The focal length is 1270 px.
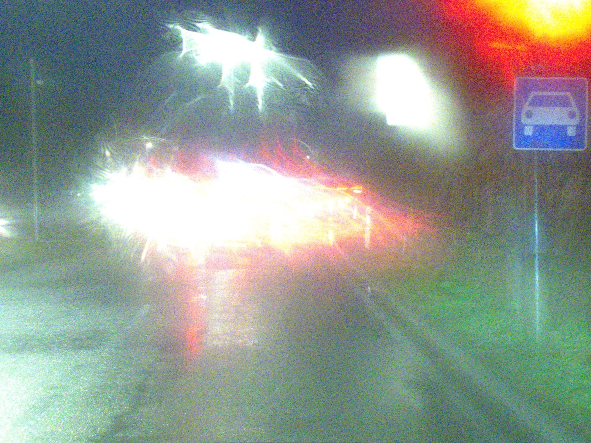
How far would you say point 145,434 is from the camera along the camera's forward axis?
8013 mm

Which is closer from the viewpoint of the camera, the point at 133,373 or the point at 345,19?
the point at 133,373

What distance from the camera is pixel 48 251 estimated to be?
27.7 m

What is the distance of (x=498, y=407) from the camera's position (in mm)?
10077

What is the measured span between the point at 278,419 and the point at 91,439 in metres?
1.45

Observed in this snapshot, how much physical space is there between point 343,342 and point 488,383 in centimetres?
281

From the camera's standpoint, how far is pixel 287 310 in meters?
16.9

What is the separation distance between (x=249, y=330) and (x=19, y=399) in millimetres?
4843

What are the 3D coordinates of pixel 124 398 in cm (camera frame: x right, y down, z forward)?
(-127, 131, 942)

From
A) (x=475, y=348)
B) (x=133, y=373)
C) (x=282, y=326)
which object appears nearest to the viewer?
(x=133, y=373)

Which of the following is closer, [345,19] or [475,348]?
[475,348]

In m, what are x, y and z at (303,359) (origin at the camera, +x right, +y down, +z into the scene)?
(0.08, 1.27, 11.78)

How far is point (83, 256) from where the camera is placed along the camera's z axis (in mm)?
29054

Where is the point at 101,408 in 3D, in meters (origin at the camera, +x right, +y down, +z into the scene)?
(-1.38, 1.31, 8.95)

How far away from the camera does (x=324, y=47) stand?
25173 millimetres

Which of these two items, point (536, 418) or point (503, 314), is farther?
point (503, 314)

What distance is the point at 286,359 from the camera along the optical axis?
11.8m

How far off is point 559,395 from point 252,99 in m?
61.9

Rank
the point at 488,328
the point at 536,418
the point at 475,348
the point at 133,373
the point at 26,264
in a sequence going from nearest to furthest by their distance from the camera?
the point at 536,418 → the point at 133,373 → the point at 475,348 → the point at 488,328 → the point at 26,264

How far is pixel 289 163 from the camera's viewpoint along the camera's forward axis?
71354 millimetres

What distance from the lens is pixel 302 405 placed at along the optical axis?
30.3 ft

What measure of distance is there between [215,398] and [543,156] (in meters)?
3.38

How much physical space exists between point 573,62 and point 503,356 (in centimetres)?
254
